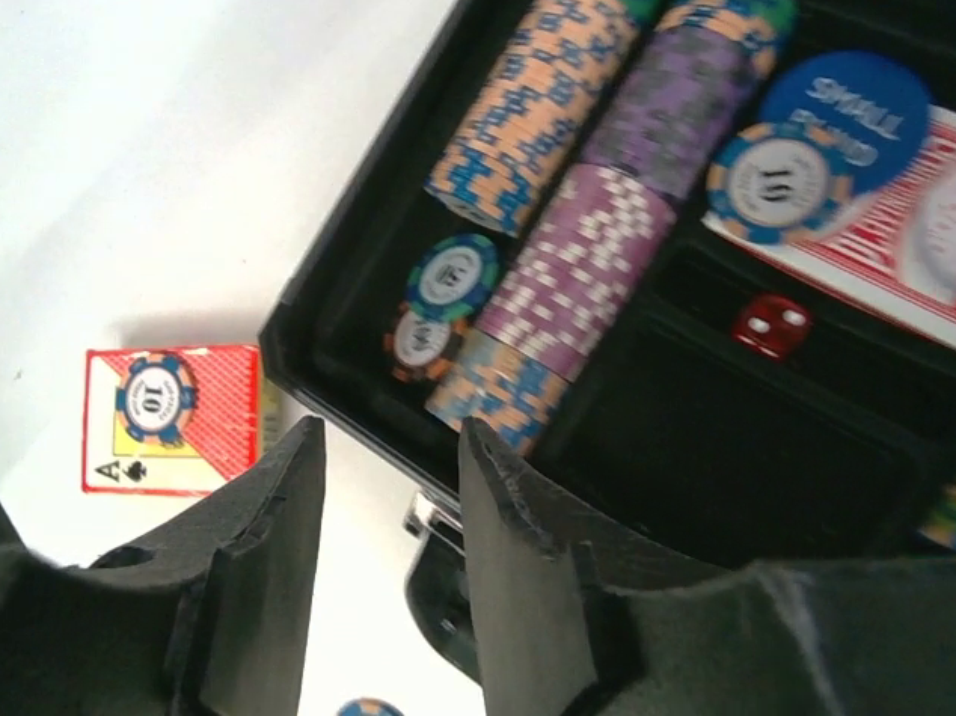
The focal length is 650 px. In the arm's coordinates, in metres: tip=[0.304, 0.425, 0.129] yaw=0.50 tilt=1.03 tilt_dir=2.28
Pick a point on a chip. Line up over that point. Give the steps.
Chip: pixel (156, 397)
Where the gripper would land: (488, 424)
Offset right in the picture ≈ -0.143 m
Offset up in the picture ≈ 0.012 m
Picture right, in the arm's axes = (cos(yaw), sin(yaw)) = (cos(0.50), sin(0.50)) = (0.878, 0.479)
Picture up, in the arm's axes = (-sin(yaw), cos(yaw)) = (-0.479, 0.878)
Move = offset right × picture right + offset up × picture up = -0.143 × (0.878, 0.479) + 0.012 × (-0.479, 0.878) = (-0.131, -0.058) m
Target = tip + move = (0.304, 0.425) + (-0.131, -0.058) = (0.173, 0.367) m
Length of the move = √((-0.131)² + (-0.058)²) = 0.143 m
Already lined up (within 0.02 m)? 0.143 ≥ 0.02, so no
